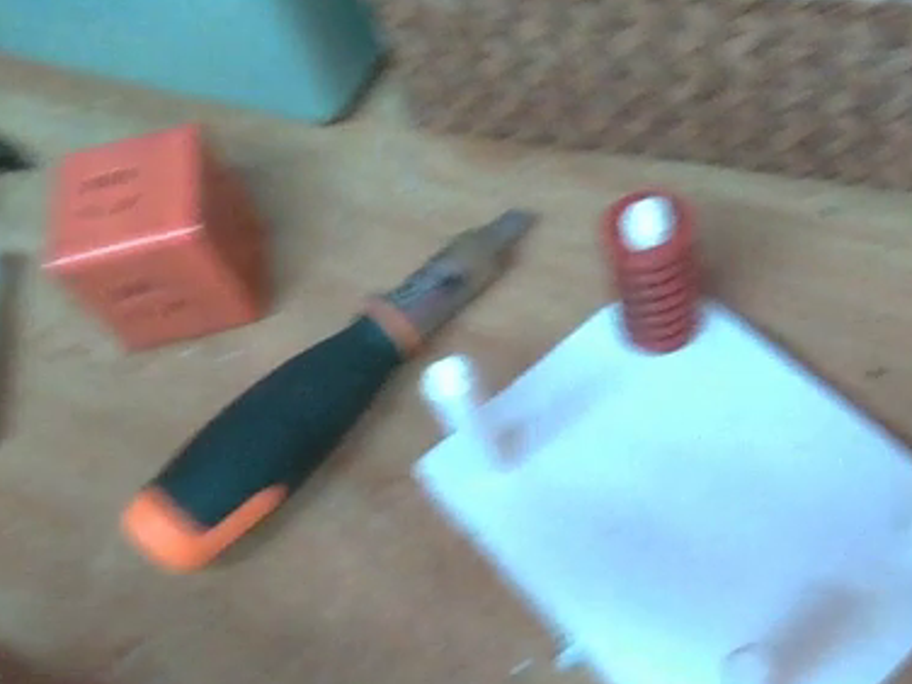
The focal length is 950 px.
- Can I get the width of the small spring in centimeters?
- 2.9 cm.
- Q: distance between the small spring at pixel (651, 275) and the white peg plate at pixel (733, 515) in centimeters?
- 8.1 cm.
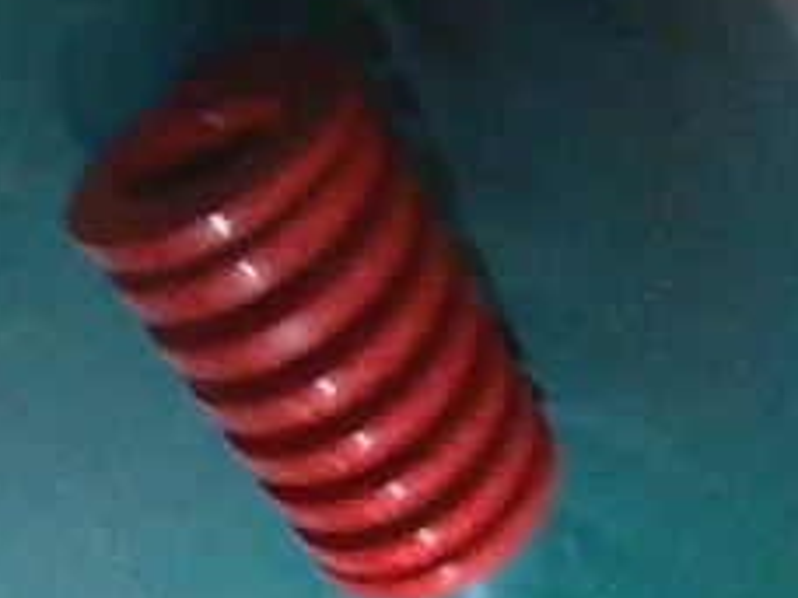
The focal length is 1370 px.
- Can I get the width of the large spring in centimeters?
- 2.9 cm.
